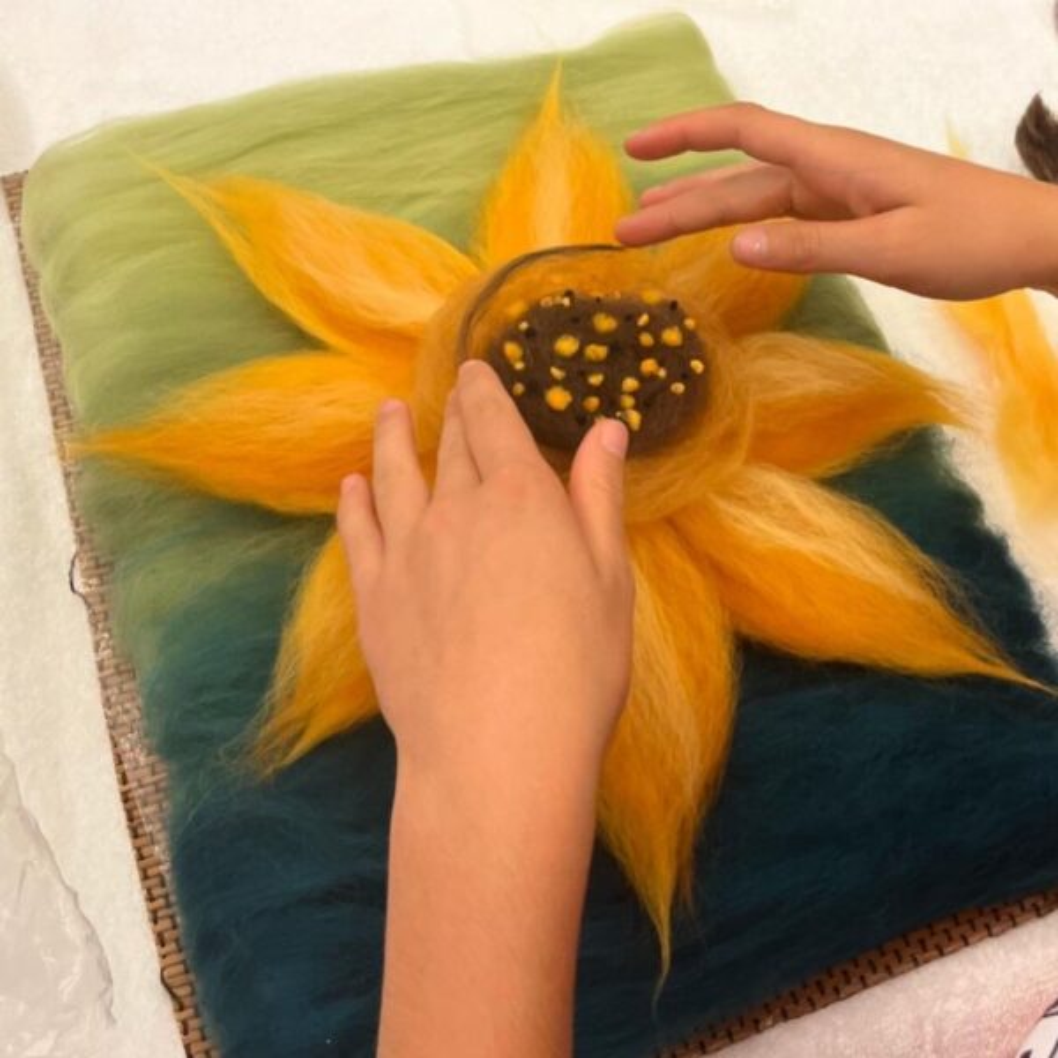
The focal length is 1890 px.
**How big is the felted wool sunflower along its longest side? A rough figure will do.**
28 cm

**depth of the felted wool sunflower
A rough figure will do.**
52 cm

